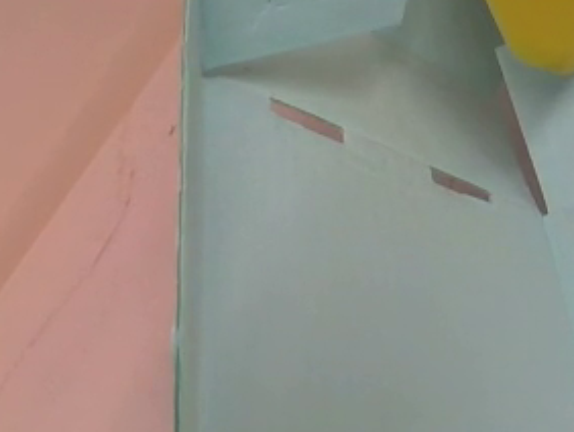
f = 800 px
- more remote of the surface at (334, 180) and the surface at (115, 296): the surface at (115, 296)
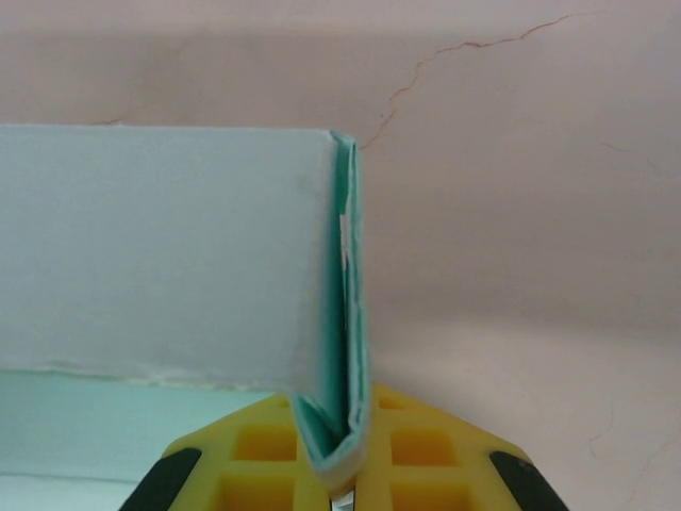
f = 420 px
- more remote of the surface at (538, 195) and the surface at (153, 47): the surface at (153, 47)
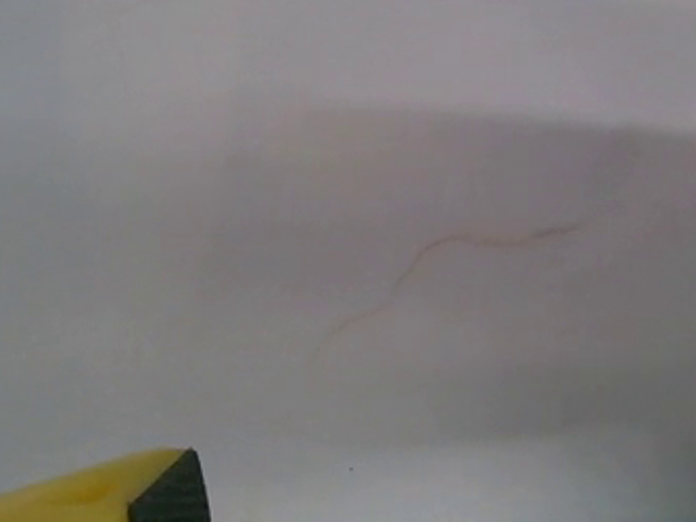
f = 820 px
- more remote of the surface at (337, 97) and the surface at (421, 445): the surface at (337, 97)
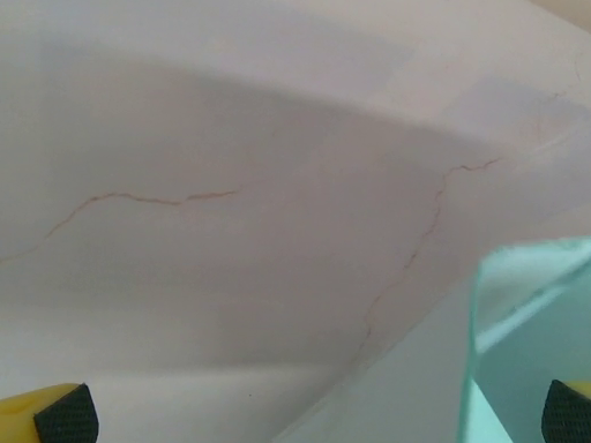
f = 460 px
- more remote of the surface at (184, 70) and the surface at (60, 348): the surface at (184, 70)
